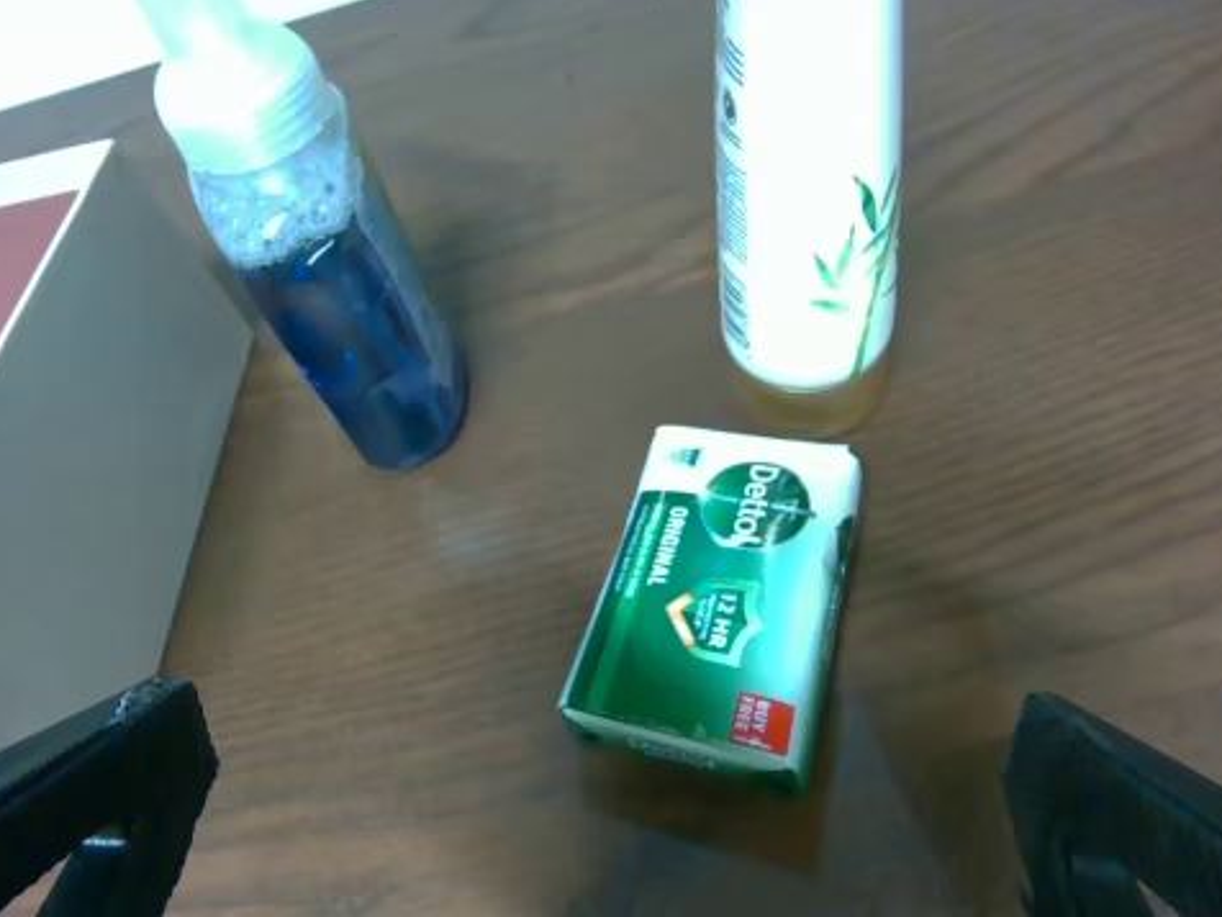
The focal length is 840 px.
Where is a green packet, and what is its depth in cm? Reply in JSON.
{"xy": [697, 674], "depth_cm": 19.1}
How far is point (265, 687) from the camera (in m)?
0.24
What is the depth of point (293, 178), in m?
0.21
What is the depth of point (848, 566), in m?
0.23
